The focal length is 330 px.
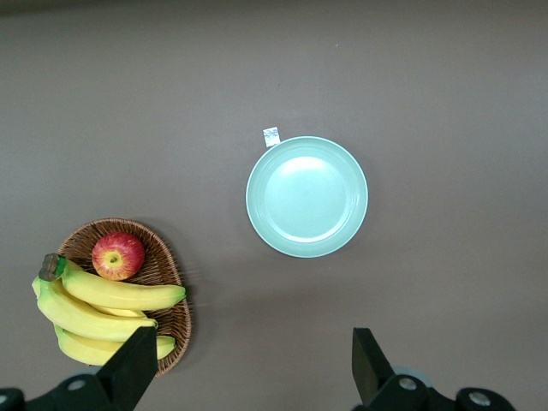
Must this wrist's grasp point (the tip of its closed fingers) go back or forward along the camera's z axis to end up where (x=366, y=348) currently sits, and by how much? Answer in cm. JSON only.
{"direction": "back", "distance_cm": 3.5}

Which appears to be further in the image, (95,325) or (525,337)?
(525,337)

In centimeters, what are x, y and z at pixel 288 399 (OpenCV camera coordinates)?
(2.0, 33.3, 57.8)

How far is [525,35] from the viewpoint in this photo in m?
0.544

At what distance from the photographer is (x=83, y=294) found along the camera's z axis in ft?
1.582

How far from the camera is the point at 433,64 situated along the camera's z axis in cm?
54.7

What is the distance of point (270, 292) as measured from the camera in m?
0.568

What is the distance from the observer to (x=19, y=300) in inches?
22.37

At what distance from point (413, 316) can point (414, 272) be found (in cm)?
7.6

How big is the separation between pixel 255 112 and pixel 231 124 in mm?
45

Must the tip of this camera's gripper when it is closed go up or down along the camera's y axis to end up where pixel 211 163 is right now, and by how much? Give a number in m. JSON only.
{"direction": "up", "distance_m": 0.139}

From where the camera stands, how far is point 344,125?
553 millimetres

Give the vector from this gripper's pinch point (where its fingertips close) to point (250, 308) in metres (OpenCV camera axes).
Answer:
(-0.035, 0.108, 0.405)

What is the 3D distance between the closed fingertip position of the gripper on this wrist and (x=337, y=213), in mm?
409

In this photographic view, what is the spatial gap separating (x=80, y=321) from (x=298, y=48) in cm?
54.3

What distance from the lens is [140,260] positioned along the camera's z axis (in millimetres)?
523

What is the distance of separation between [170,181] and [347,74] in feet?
1.124

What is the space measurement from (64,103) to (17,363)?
1.499ft

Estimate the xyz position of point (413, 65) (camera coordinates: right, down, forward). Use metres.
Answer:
(0.226, -0.239, 0.547)

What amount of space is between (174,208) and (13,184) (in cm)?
27.6

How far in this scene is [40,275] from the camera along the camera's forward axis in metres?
0.450

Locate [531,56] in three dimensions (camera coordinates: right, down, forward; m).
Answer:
(0.422, -0.252, 0.546)

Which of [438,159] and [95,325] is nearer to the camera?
[95,325]

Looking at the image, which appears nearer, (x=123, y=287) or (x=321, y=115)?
(x=123, y=287)

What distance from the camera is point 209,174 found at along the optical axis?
0.556 m
